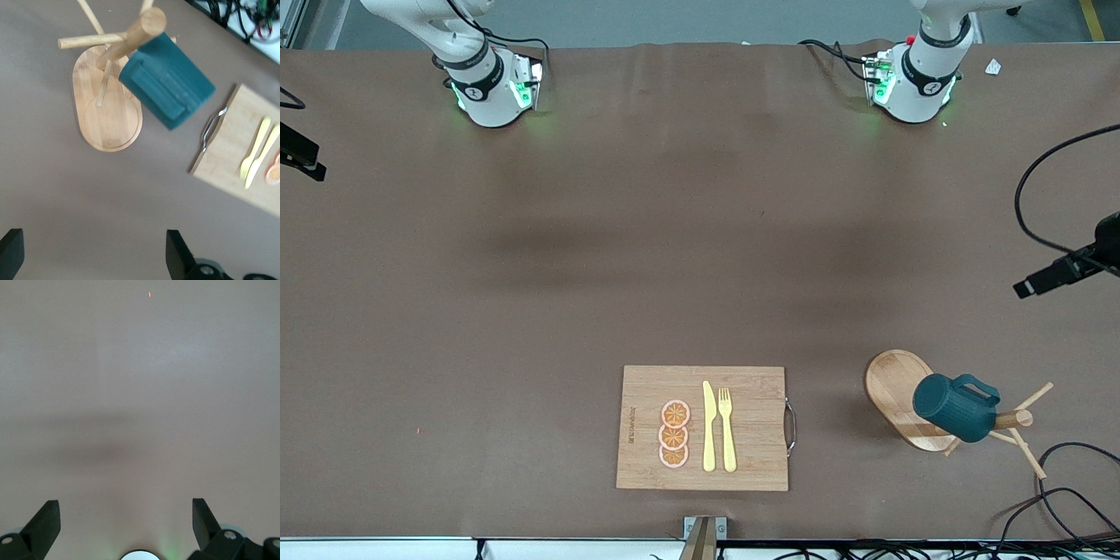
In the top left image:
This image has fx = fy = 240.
the cup near (166, 80) along-axis offset from the jaw tips ... 10.6 cm.
fingertip aim correction toward the cup near (166, 80) ... Right by 7.1 cm / up by 13.1 cm.
